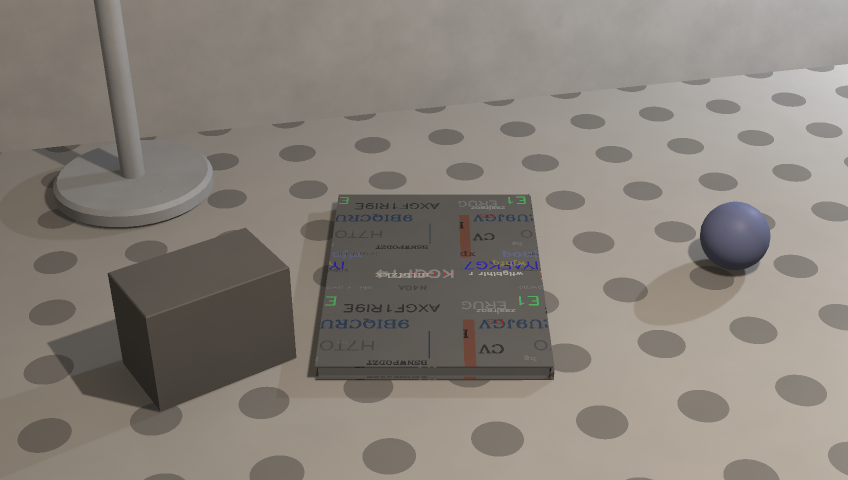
Is the ball seen at (x=735, y=235) less than 90cm out from the lens? (yes/no)
yes
the depth at the book seen at (x=434, y=290)?
71.8cm
how far away is the ball seen at (x=735, y=235) from the block seen at (x=203, y=316)
32.4cm
depth from camera for the block seen at (x=203, y=316)
62.6cm
